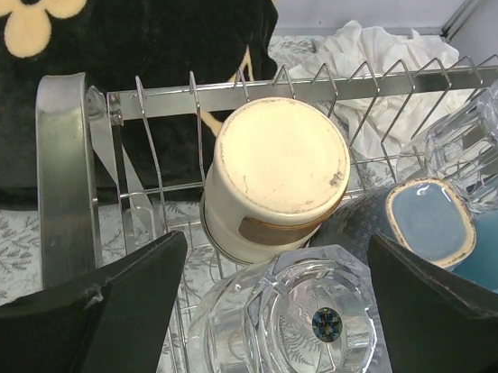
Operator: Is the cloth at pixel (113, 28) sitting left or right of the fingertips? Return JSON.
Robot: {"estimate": "left"}
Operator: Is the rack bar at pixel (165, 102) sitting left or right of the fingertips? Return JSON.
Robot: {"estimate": "left"}
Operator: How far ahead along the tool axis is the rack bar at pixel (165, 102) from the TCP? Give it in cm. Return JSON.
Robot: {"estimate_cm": 11.4}
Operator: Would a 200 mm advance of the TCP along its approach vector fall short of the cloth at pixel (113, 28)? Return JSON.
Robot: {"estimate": true}
